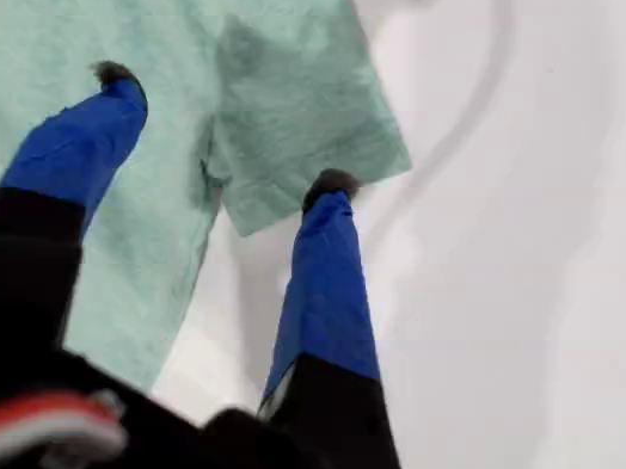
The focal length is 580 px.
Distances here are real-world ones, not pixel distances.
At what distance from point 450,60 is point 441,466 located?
198mm

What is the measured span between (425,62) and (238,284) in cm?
14.1

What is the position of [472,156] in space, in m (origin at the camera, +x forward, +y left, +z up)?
(0.234, -0.064, 0.031)

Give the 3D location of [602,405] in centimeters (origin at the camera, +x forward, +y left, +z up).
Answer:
(26.5, -12.8, -7.6)

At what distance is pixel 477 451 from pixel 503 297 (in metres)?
0.086

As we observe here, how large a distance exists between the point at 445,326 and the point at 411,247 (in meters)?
0.041

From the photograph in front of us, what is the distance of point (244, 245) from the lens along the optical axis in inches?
11.19

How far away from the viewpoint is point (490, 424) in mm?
281

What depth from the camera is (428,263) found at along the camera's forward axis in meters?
0.256

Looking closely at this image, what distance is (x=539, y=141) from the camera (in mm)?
226

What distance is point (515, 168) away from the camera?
0.232m

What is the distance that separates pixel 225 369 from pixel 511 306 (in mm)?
154

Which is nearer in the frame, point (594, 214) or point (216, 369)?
point (594, 214)

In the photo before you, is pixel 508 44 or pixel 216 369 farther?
pixel 216 369

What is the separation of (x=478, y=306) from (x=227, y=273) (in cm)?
12.1

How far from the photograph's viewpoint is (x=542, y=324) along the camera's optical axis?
10.03 inches

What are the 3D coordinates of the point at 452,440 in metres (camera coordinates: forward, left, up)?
(0.290, -0.068, -0.101)

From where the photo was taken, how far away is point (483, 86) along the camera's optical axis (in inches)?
8.77

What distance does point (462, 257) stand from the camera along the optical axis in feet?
0.824

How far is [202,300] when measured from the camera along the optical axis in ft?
1.000
